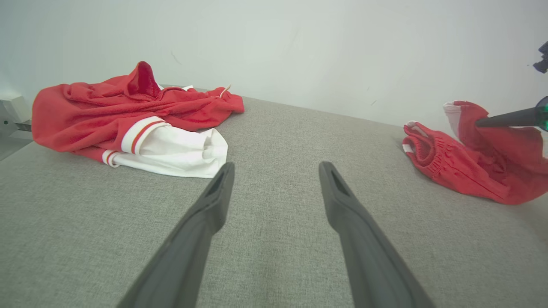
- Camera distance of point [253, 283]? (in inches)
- Roughly 6.6 in
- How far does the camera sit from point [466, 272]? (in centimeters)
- Roughly 20.2 cm
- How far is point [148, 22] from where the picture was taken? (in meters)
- Roughly 0.529 m
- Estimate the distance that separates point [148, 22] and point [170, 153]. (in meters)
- Roughly 0.523 m
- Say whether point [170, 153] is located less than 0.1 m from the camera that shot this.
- No
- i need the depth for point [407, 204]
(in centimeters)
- Roughly 25.5 cm
